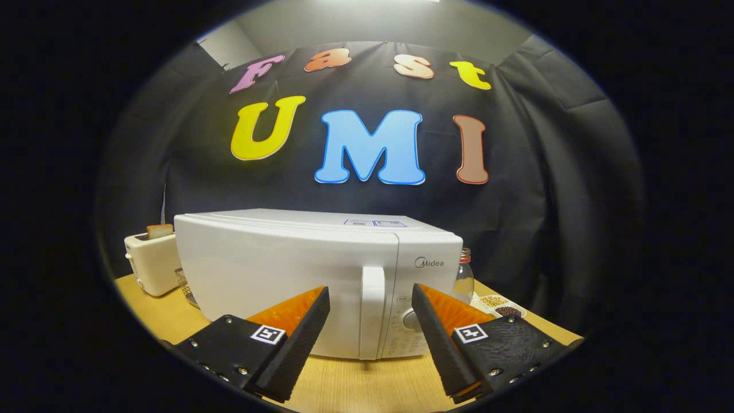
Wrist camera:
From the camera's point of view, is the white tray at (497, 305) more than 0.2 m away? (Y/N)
Y
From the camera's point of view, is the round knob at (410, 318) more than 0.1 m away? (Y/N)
Y
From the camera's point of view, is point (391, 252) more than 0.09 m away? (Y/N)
Y
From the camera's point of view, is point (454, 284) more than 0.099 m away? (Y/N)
Y
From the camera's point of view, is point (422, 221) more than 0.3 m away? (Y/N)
Y
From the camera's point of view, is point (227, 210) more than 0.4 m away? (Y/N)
Y
